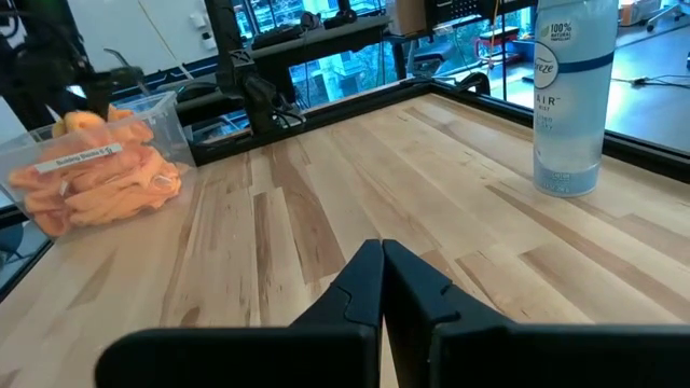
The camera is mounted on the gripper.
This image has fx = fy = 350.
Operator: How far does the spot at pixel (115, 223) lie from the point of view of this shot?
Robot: Approximately 0.549 meters
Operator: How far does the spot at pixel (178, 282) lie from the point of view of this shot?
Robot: Approximately 0.375 meters
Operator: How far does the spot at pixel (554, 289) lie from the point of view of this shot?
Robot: Approximately 0.259 meters
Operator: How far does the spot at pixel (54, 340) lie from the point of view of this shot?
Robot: Approximately 0.341 meters
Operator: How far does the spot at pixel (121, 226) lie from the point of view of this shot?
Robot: Approximately 0.536 meters
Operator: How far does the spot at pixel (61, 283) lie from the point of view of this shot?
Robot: Approximately 0.428 meters
